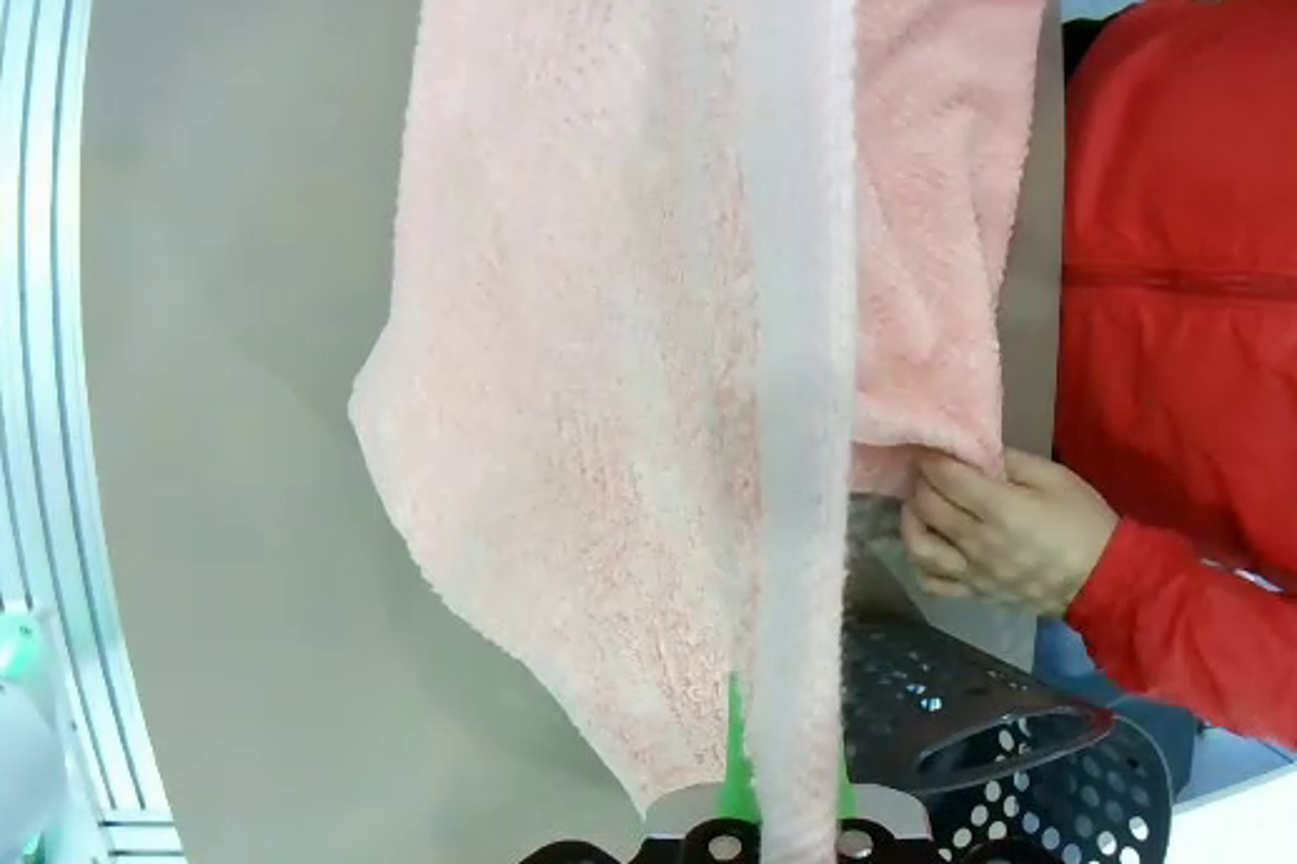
Because of the fist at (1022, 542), which side of the frame is the risky lane, right or left?
Answer: right
If a crop mistakenly cut the fist out of the photo, which half was removed, right or left?
Answer: right
